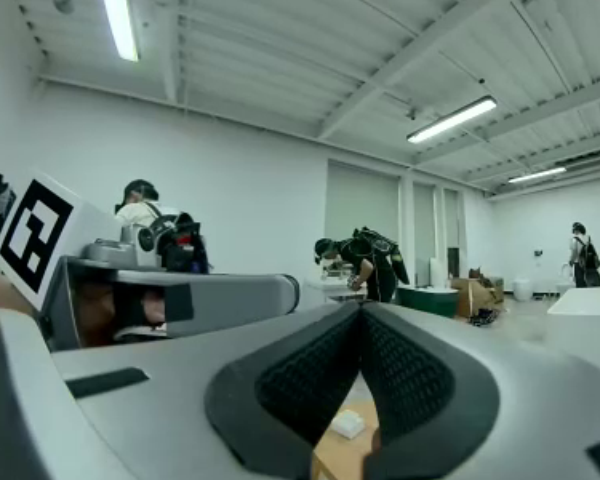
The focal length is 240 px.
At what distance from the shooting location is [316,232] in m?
3.283

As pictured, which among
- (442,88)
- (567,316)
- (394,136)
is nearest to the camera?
(567,316)

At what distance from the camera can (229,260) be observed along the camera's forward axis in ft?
9.558

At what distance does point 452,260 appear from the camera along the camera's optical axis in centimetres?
436.8

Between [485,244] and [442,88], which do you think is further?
[485,244]

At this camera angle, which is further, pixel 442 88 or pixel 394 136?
pixel 394 136

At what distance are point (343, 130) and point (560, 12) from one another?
9.239 ft

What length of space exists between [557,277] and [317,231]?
16.174 feet

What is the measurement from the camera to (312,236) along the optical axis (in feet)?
10.729

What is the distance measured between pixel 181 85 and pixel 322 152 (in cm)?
200.5

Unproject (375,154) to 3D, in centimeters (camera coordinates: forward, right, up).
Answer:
(334.8, 110.3, 126.9)

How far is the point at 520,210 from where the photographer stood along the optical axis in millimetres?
3908

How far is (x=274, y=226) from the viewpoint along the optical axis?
309.4 cm

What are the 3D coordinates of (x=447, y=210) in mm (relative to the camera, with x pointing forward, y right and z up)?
(4298, 2949, 500)

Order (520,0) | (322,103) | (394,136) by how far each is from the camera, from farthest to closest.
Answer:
(394,136) → (322,103) → (520,0)

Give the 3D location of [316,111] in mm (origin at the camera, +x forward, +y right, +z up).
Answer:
(2695, 141, 1555)

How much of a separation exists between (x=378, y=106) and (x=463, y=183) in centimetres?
306.3

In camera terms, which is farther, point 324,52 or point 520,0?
point 324,52

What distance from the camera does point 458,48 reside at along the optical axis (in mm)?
1288

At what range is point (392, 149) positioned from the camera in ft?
11.349

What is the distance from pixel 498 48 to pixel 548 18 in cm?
49.7

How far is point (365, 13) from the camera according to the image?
1202 mm

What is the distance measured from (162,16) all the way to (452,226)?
5363 mm
